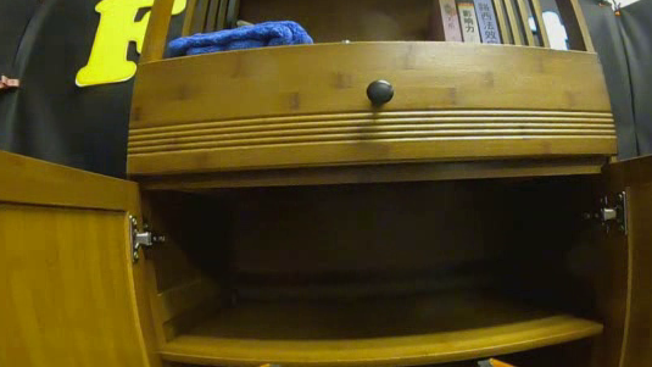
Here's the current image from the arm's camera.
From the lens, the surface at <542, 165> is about 37.3 centimeters away.
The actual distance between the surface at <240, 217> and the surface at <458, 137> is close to 51.5 centimeters.
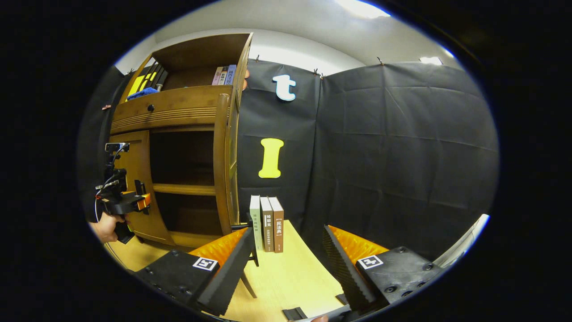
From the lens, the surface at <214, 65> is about 57.7 centimeters away.
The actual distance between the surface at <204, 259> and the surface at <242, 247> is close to 4.3 centimeters.
